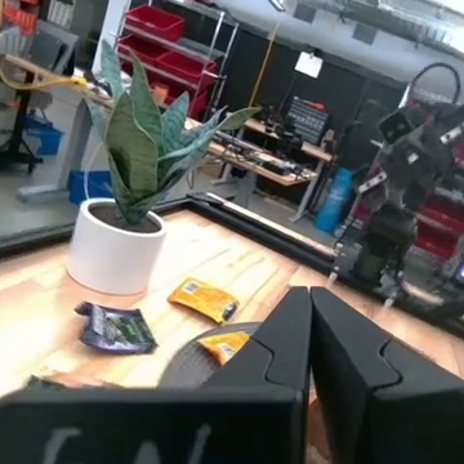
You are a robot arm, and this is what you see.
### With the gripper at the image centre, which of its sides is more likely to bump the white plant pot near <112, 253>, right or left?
left

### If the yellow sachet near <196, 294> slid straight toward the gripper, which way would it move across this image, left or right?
right

